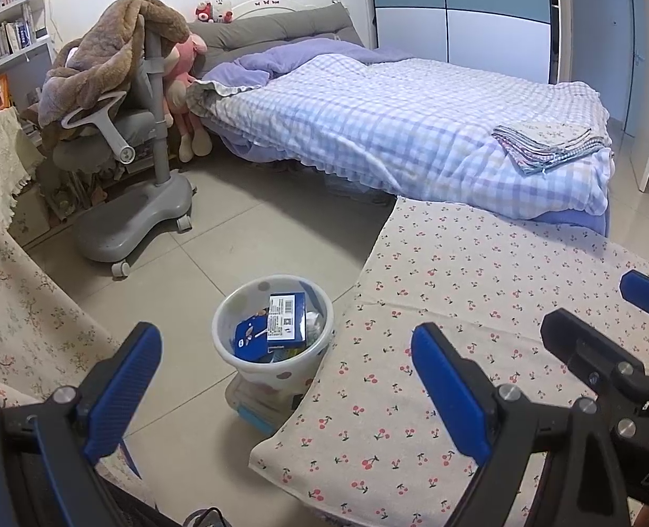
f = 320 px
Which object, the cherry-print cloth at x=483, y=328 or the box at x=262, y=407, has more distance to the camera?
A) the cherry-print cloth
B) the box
B) the box
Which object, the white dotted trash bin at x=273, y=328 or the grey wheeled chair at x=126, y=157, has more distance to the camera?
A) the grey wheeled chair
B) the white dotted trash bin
A) the grey wheeled chair
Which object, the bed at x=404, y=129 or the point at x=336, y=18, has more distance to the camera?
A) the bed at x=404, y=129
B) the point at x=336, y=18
B) the point at x=336, y=18
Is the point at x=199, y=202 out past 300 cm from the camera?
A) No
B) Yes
A) No
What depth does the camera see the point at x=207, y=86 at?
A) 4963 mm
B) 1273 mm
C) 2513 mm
B) 1273 mm
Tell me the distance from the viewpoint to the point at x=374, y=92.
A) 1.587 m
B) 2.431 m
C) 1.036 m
C) 1.036 m
